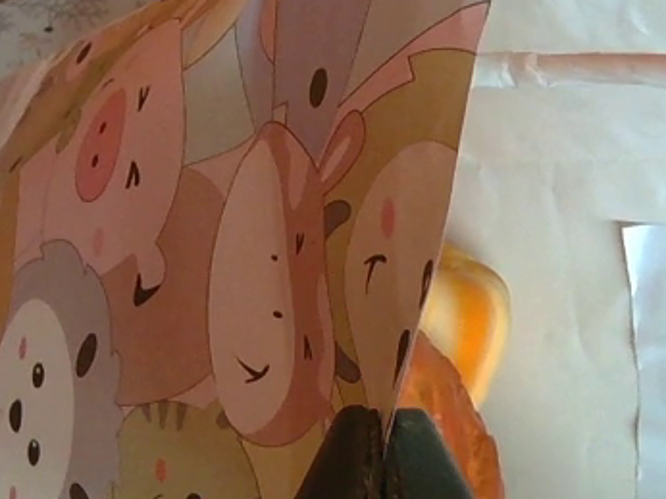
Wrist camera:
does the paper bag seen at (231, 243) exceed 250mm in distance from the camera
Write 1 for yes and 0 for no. 0
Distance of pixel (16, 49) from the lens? 412mm
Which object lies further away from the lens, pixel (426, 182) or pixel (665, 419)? Pixel (665, 419)
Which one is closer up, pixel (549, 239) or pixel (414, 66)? Pixel (414, 66)
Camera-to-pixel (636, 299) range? 223mm
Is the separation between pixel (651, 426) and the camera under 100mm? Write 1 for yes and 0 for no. 0
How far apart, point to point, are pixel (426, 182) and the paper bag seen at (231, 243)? 49mm
